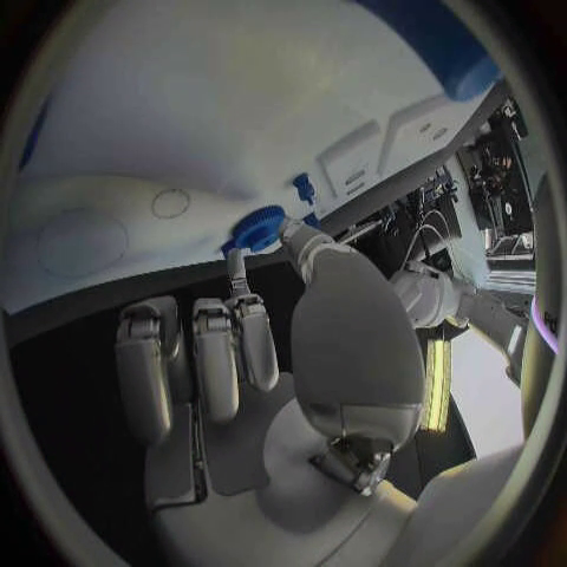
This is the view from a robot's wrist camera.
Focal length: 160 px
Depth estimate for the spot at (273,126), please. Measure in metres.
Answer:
0.067 metres
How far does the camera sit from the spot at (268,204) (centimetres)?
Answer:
15.1 centimetres
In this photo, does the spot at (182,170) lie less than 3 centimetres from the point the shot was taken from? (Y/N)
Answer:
N
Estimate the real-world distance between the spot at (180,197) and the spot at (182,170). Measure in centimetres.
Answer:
2.0 centimetres
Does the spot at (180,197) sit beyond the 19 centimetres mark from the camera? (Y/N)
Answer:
N
